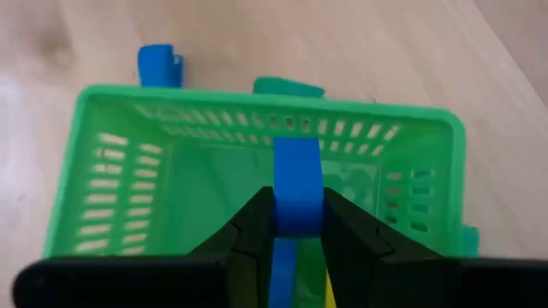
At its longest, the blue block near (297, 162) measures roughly 35 mm.
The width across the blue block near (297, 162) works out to 16 mm.
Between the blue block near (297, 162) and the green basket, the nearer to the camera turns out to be the blue block.
